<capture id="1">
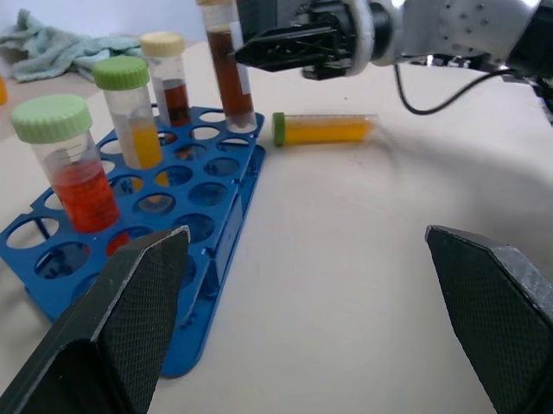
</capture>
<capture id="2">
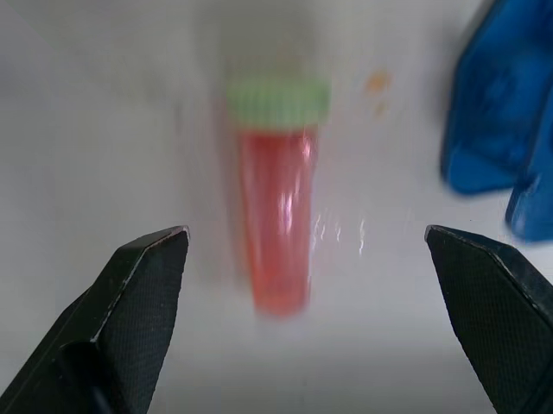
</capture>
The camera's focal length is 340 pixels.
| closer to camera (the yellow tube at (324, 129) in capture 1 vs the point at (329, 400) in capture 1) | The point at (329, 400) in capture 1 |
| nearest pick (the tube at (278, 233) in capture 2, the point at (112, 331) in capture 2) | The point at (112, 331) in capture 2 |
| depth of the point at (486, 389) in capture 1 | 7.5 cm |
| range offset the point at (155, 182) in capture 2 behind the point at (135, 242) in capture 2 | 5.7 cm |
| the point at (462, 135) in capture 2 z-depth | 14.3 cm |
